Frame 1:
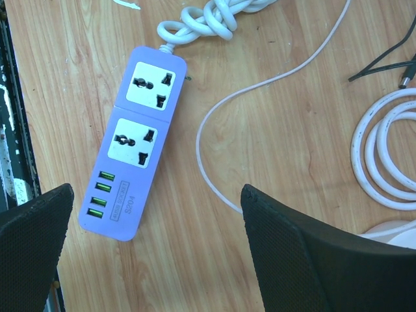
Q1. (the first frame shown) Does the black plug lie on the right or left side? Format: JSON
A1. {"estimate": "right"}

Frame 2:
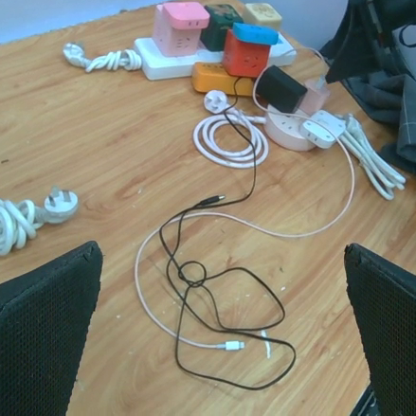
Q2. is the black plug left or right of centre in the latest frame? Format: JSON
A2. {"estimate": "right"}

